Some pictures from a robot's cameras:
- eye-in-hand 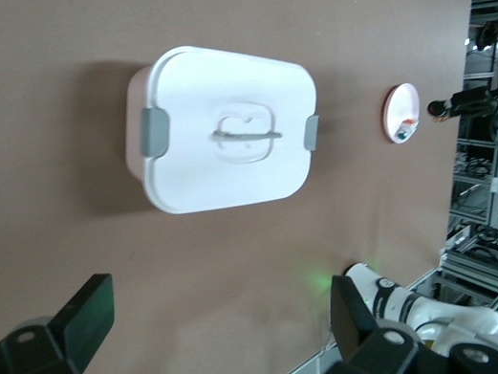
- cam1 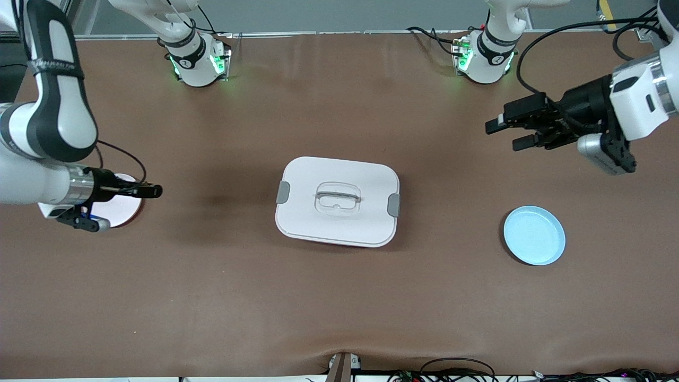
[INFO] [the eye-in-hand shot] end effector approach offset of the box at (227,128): 16 inches
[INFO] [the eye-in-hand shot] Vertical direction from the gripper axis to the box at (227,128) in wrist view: Up
